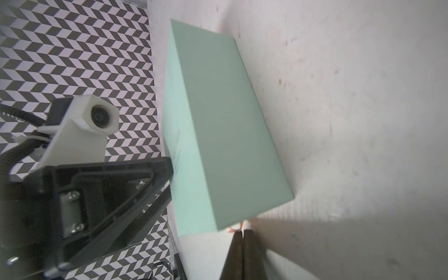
Seen from the wrist camera, the green box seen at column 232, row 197 sits off the gripper axis vertically, at 5 centimetres up.
